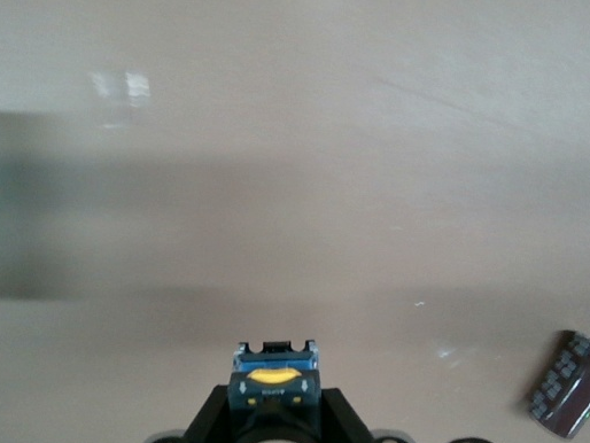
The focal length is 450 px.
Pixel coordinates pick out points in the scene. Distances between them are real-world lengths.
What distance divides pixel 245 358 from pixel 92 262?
6.50 inches

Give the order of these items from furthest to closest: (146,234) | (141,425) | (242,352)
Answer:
(141,425), (146,234), (242,352)

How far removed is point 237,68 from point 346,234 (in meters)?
0.114

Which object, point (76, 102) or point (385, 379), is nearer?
point (76, 102)

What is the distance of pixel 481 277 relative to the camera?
275mm

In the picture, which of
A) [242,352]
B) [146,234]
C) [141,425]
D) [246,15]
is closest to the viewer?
[242,352]

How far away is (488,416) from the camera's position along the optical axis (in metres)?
0.294

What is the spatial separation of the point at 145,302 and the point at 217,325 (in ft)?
0.154

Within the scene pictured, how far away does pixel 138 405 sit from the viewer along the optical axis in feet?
0.959

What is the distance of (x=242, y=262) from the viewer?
0.273 meters

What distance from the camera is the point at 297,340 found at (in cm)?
28.3

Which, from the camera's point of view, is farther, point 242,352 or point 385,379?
point 385,379

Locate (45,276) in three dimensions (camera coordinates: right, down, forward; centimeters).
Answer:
(-15.3, 3.4, 27.5)

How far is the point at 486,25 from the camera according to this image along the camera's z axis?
0.246 meters

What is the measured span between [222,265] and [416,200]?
12.4 centimetres

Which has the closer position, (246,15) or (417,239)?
(246,15)

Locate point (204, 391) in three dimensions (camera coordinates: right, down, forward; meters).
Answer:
(-0.060, 0.113, 0.290)

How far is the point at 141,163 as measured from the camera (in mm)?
261

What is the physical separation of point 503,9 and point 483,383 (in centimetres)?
23.0

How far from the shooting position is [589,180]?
26.3 cm

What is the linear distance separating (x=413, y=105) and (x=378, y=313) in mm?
129

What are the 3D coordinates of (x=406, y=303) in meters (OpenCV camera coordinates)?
(0.071, 0.052, 0.278)

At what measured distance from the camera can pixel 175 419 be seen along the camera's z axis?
0.966ft
